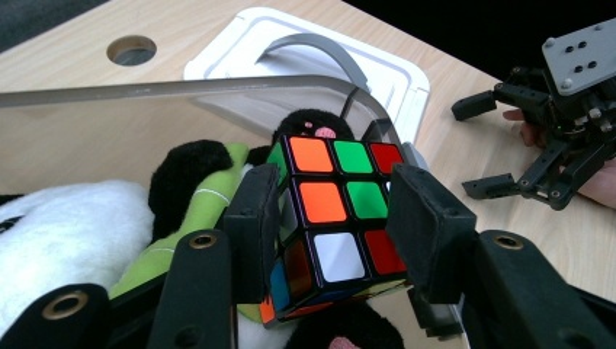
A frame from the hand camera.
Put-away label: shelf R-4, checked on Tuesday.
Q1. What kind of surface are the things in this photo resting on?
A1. A light wood-look tabletop

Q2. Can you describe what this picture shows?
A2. A black gripper holds a colorful puzzle cube over a clear bin with a black-and-white plush toy in it, while another gripper and a white lid with a gray handle are nearby on the table.

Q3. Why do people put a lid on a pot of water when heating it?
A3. To make it boil faster

Q4. Which is the more distant of the spot at pixel column 66, row 224 and the dark plush at pixel column 313, row 124?
A4. dark plush

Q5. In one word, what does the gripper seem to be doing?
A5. Grasping

Q6. Distance of the dark plush at pixel column 313, row 124 relative to the spot at pixel column 66, row 224 (cm)? Number only.
A6. 11.5

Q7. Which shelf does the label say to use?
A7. The label says to use shelf R-4.

